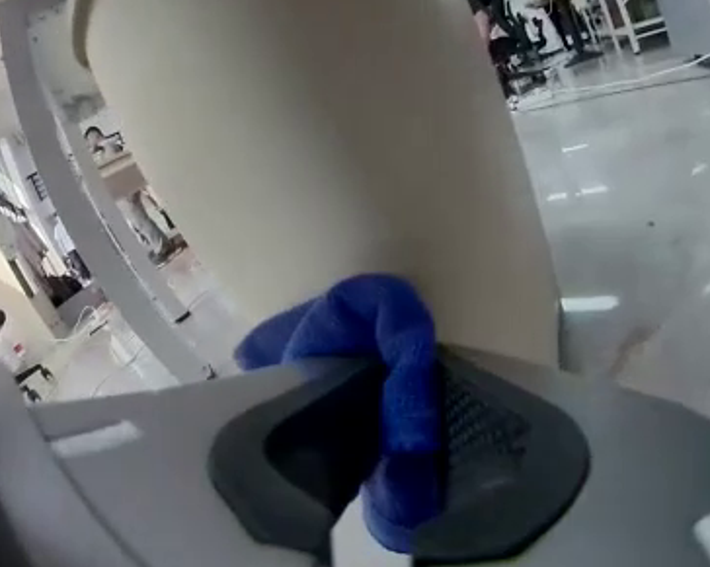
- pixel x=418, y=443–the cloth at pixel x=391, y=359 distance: 3.0 centimetres
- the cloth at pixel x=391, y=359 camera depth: 10.4 centimetres
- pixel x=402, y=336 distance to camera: 10.3 centimetres
